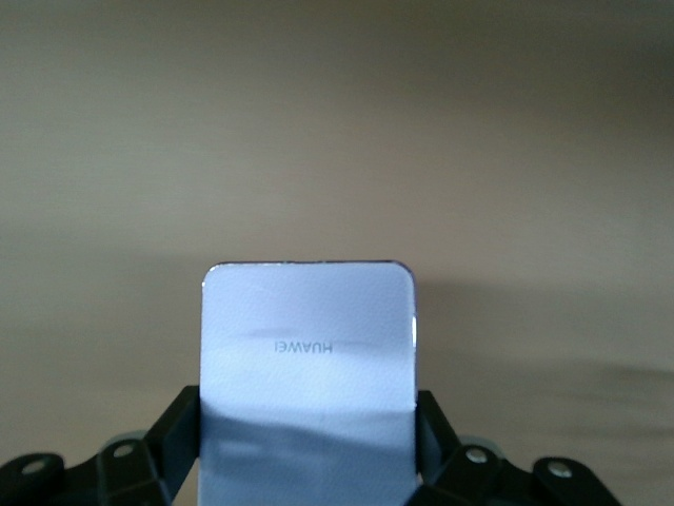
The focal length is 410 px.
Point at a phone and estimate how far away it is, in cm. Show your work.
Pixel: (308, 389)
Opposite edges: (200, 383), (415, 383)
Span in the image = 415 - 200 = 215 px
Actual span: about 7.2 cm
Depth = focal length * actual span / span in the image = 410 * 7.2 / 215 = 13.7 cm
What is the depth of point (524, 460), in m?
0.282
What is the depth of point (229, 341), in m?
0.137
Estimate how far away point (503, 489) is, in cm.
10.1
